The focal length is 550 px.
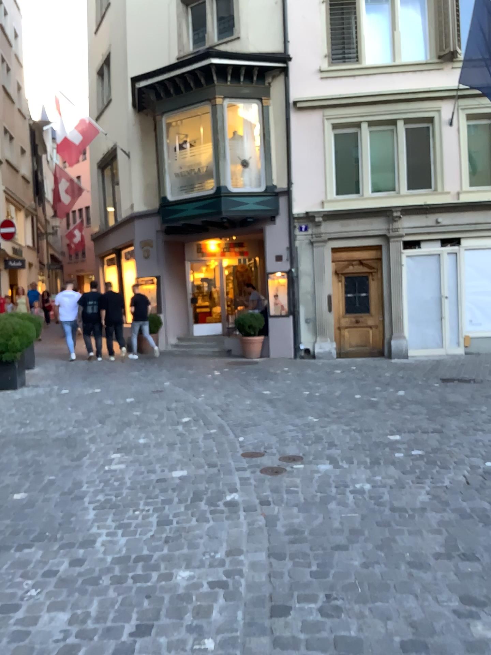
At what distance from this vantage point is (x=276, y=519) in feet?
10.2

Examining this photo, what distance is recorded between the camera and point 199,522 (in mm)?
3121

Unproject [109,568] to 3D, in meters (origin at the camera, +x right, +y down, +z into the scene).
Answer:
(-0.63, 1.17, 2.60)

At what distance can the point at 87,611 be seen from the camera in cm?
223

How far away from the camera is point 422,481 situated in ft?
12.0

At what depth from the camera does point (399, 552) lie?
2.64 m

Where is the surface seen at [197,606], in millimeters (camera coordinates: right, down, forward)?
(-195, 1171, 2256)

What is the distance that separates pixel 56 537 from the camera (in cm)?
297

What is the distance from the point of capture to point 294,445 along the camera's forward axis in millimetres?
4668

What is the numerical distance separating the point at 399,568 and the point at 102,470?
2.40m

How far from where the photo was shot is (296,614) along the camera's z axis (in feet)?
7.14

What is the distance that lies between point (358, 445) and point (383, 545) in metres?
1.88

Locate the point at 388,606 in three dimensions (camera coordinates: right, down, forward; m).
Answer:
(0.57, 1.14, 2.19)

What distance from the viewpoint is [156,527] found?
3066mm
